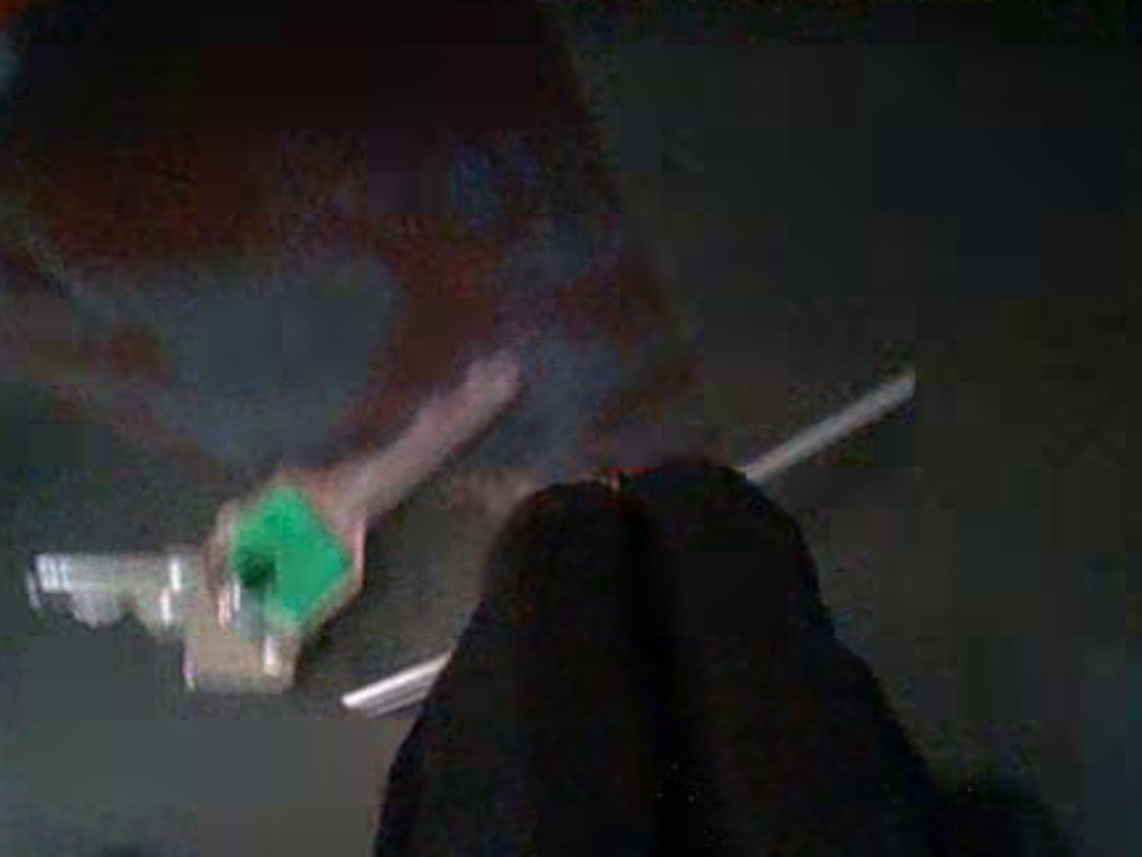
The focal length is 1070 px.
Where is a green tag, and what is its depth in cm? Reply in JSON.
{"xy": [291, 562], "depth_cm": 14.3}
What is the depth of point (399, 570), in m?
0.139
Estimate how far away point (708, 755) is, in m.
0.062
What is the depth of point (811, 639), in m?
0.068
